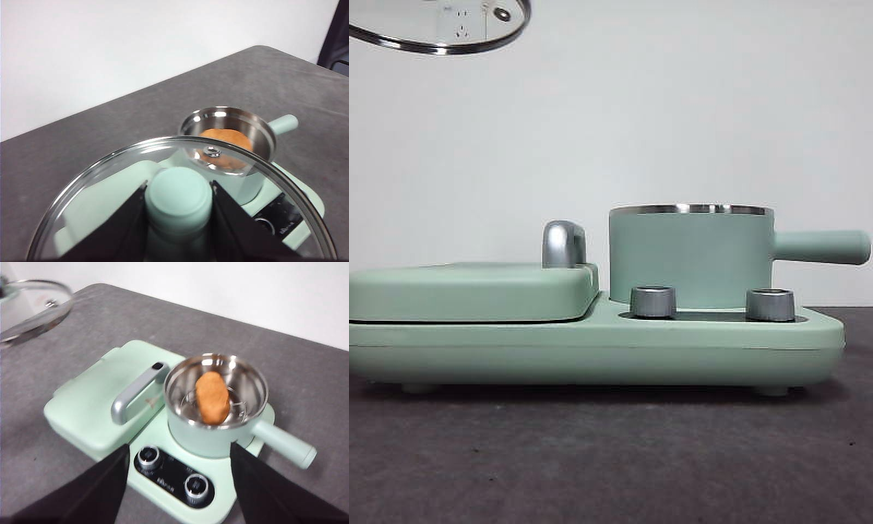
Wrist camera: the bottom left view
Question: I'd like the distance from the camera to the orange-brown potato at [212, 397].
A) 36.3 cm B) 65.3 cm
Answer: A) 36.3 cm

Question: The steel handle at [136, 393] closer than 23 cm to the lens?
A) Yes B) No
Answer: B) No

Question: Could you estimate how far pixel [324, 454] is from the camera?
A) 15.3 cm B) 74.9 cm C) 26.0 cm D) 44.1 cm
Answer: D) 44.1 cm

